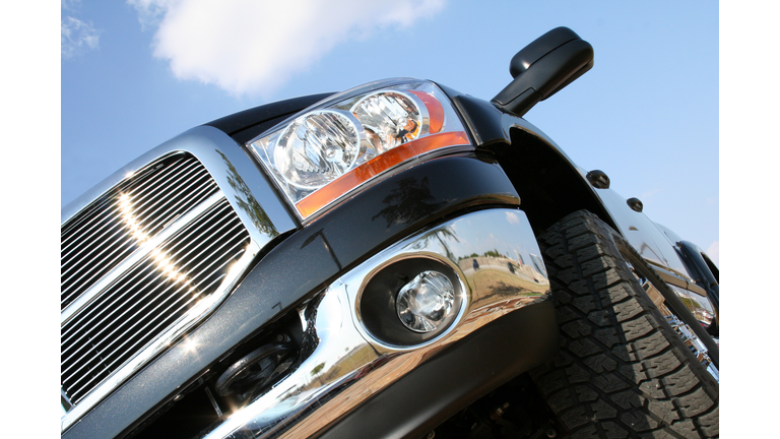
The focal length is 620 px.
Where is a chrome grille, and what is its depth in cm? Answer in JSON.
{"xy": [149, 298], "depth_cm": 123.6}
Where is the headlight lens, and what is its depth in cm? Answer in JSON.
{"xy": [356, 140], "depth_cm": 123.3}
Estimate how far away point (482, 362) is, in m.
1.09
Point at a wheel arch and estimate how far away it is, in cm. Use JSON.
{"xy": [530, 165], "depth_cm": 179.8}
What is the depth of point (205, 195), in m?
1.32
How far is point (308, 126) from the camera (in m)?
1.29
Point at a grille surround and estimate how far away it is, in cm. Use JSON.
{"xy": [144, 258], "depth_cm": 127.5}
